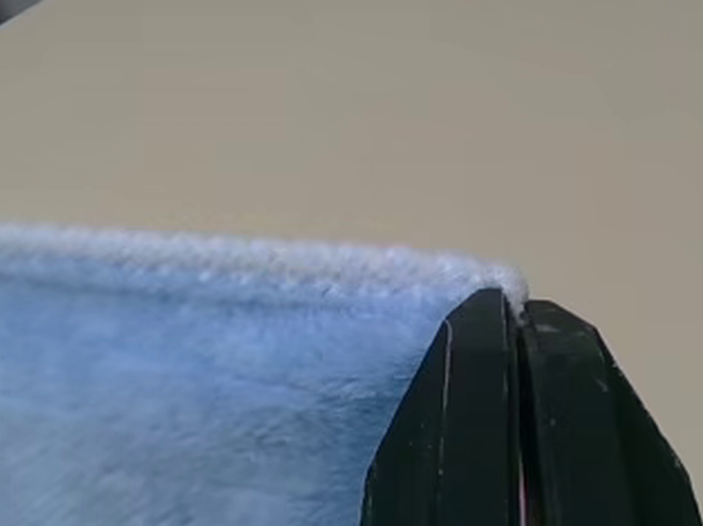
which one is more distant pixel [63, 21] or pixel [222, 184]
pixel [63, 21]

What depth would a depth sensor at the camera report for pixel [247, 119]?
58 centimetres

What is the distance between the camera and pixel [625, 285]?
36 centimetres

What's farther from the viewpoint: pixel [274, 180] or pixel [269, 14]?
pixel [269, 14]

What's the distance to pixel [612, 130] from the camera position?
47 centimetres

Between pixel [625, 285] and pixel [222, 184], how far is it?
25 centimetres

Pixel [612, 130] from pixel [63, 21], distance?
59 centimetres

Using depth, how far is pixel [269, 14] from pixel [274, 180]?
29 centimetres

